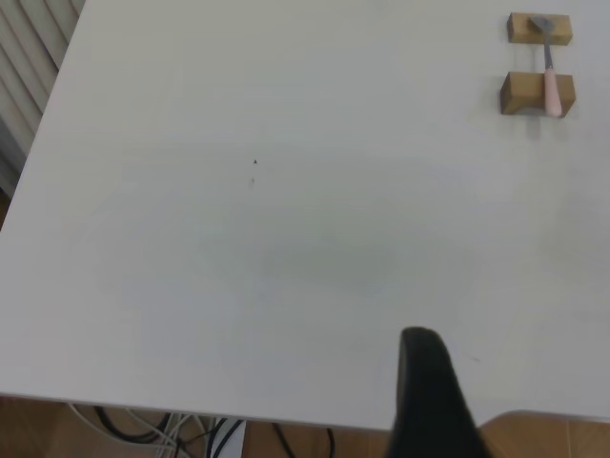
> distance camera the spoon @ (552,88)
(in mm)
554
> Tell me the distance from the viewpoint to the surface at (579,237). (in mm)
521
> Looking at this photo, what's the depth of the surface at (161,32), in mm?
645
> Say which is more distant from the camera: the surface at (87,72) or the surface at (239,383).
surface at (87,72)
